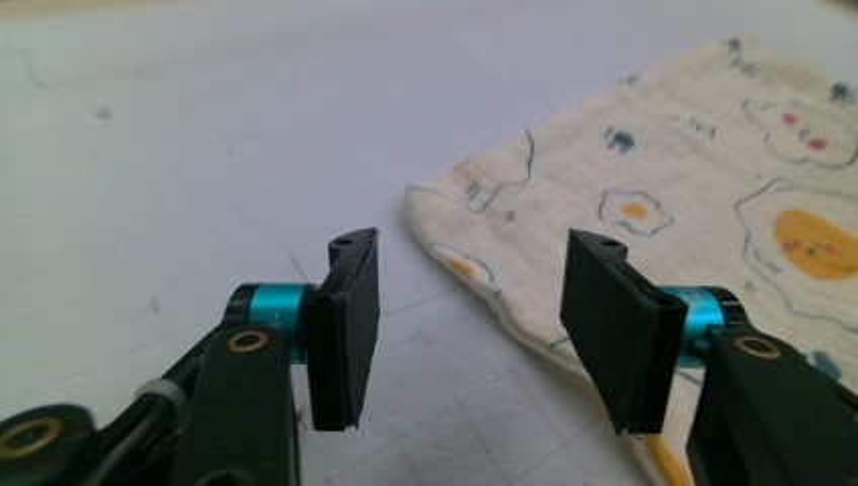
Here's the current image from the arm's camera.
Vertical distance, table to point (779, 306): 0.000 metres
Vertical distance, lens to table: 0.126 metres
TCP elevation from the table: 0.033 metres
